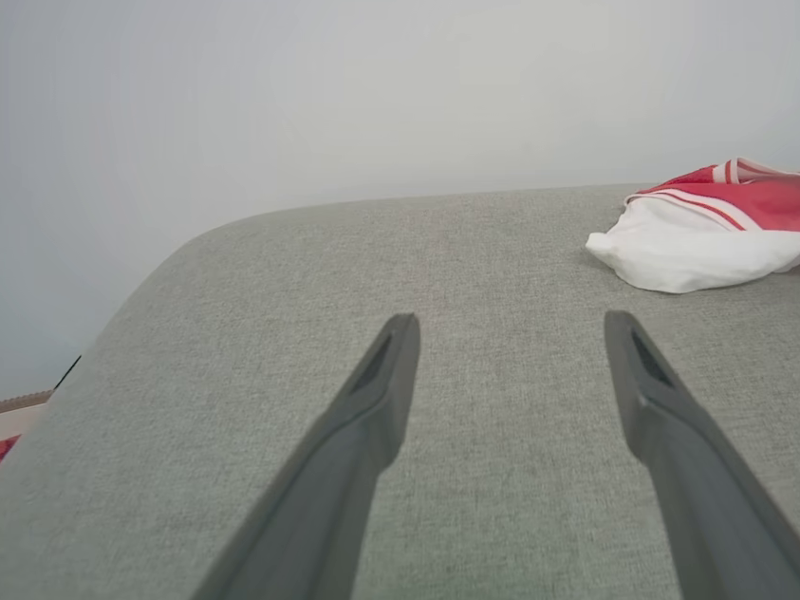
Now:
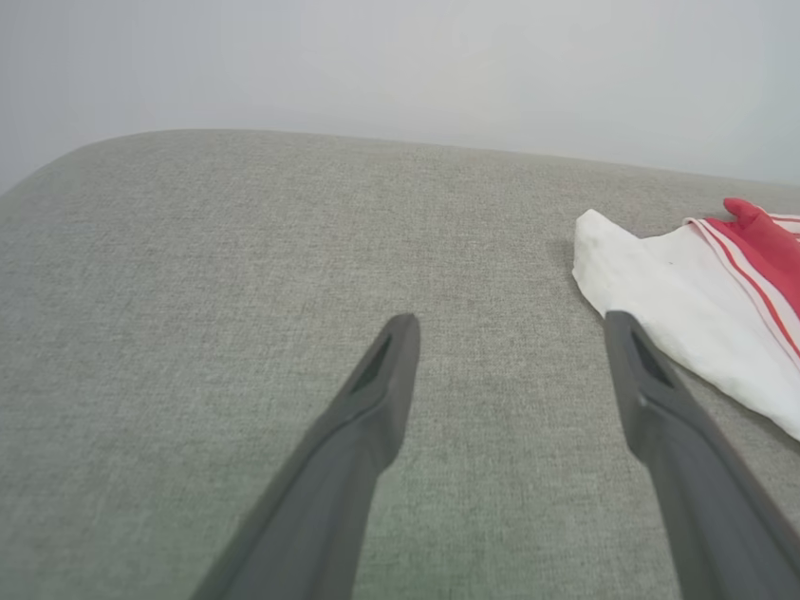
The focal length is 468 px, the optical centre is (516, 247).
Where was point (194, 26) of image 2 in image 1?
[271, 120]
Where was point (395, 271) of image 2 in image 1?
[470, 314]
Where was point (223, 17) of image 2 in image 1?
[294, 109]
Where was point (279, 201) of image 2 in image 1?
[365, 264]
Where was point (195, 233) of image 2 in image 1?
[301, 301]
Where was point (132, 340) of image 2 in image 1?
[266, 397]
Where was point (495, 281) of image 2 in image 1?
[559, 312]
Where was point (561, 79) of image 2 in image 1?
[597, 110]
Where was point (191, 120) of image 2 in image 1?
[275, 199]
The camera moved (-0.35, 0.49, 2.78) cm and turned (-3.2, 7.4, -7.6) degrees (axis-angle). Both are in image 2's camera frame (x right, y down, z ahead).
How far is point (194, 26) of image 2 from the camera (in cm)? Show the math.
Match in image 1: (271, 120)
Lens distortion: too large to triangulate
Estimated depth ≈ 42.7 cm
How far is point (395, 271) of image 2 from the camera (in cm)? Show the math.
Match in image 1: (470, 314)
Lens distortion: small
With the camera's turn undone = (470, 314) rotated by (3.2, -7.4, 7.6) degrees = (402, 278)
Disparity in x = 402 - 395 = 7 px, too small to triangulate
Estimated depth ≈ 22.9 cm
